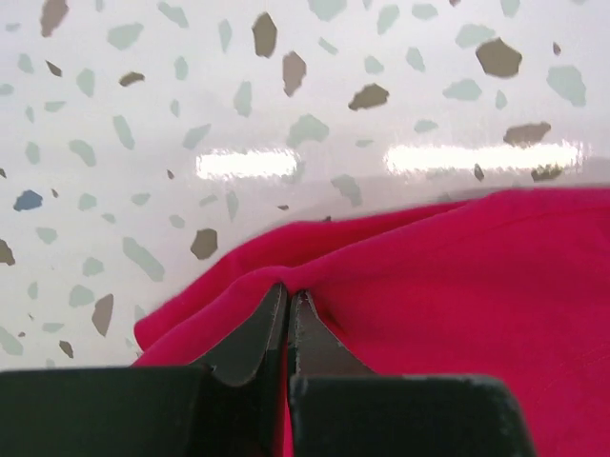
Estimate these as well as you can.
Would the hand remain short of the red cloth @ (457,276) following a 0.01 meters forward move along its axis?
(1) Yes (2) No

1

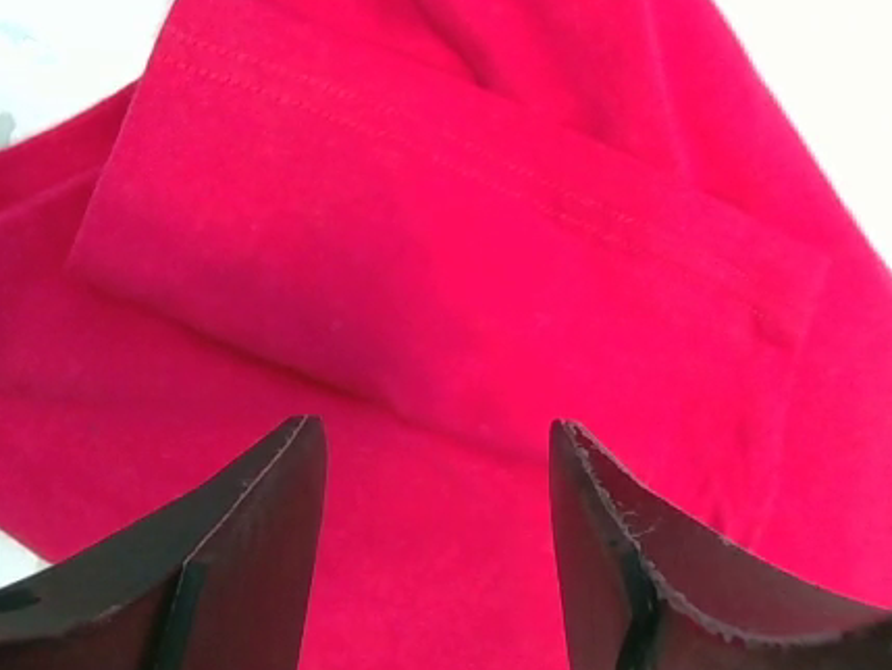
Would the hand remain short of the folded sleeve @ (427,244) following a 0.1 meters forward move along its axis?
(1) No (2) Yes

1

